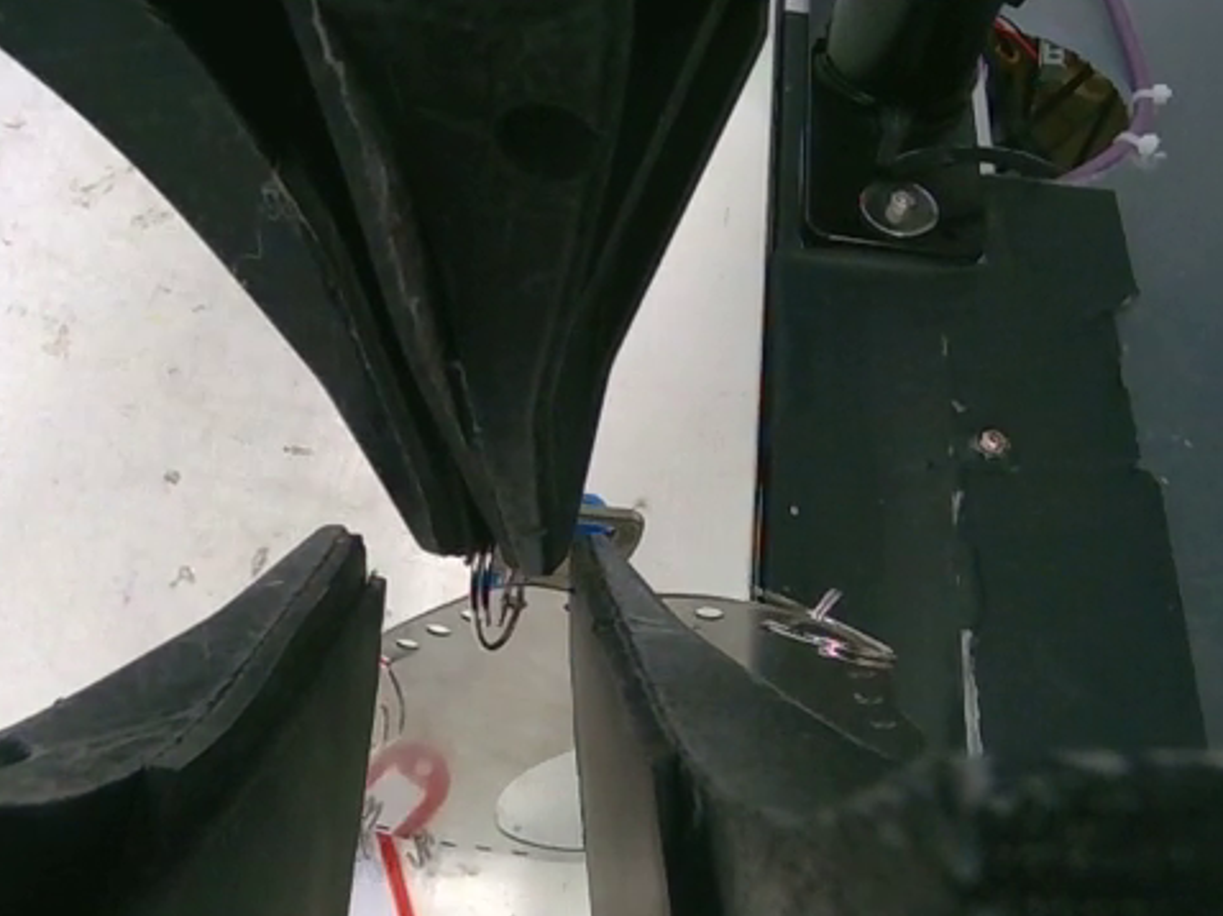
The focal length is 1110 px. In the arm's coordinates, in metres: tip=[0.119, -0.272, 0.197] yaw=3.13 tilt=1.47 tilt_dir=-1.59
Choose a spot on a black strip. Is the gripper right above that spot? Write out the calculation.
Black strip: at (960, 464)
Spot straight below the gripper: (465, 551)
Error right in the image ≈ 0.165 m
Error up in the image ≈ 0.133 m
Image right, in the arm's axes = (cos(yaw), sin(yaw)) = (cos(3.13), sin(3.13)) = (-1.000, 0.012)
Image up, in the arm's axes = (-sin(yaw), cos(yaw)) = (-0.012, -1.000)
Move = error right × image right + error up × image up = 0.165 × (-1.000, 0.012) + 0.133 × (-0.012, -1.000) = (-0.167, -0.131) m
Goal = tip + move = (0.119, -0.272) + (-0.167, -0.131) = (-0.048, -0.403) m
Length of the move = √((-0.167)² + (-0.131)²) = 0.212 m
Lined up (within 0.02 m)? 0.212 ≥ 0.02, so no
